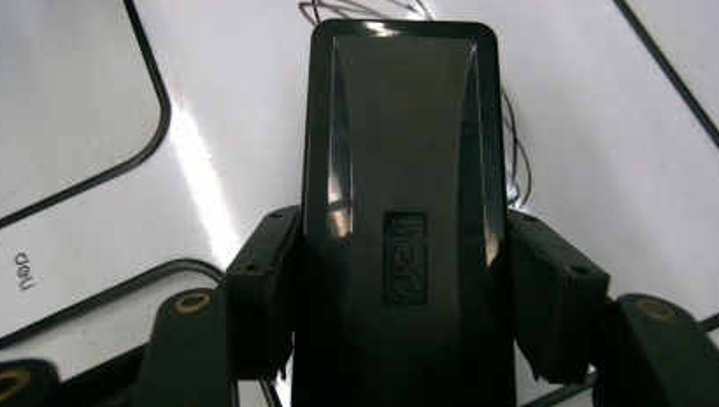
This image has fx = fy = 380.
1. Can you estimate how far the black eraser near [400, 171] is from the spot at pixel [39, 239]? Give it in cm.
13.0
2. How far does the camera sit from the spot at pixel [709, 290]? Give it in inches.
4.5
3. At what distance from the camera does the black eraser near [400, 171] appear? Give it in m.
0.079
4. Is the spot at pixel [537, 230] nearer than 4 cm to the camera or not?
no
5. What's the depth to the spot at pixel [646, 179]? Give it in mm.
122
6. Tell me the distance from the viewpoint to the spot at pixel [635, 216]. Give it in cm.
12.0
